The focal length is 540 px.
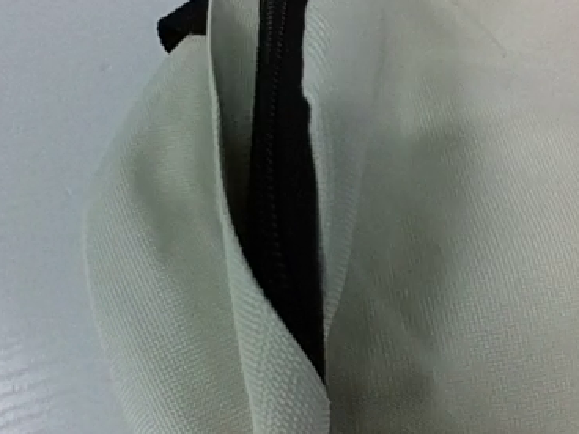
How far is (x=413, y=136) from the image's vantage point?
0.670ft

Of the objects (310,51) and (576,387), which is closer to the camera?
(310,51)

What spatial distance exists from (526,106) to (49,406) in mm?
224

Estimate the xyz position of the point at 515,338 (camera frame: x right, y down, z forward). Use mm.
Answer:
(87, 47, 193)

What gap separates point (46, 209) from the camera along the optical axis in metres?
0.189

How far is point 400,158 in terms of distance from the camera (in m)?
0.202

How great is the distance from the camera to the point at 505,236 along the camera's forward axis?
0.199m

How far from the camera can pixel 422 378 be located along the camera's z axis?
0.186 m

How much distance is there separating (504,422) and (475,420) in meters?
0.013

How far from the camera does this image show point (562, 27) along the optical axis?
8.69 inches

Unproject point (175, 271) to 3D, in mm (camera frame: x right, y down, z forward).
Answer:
(-31, 15, 145)

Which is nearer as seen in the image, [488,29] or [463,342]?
[463,342]

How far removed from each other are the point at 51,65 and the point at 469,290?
18.6cm

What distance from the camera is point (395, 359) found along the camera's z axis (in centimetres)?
18.6

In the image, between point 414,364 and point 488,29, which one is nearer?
point 414,364

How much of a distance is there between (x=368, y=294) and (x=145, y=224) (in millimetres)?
84

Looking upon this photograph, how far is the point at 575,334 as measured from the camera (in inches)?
7.74

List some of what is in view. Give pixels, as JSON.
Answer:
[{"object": "black zipper", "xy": [283, 156]}]
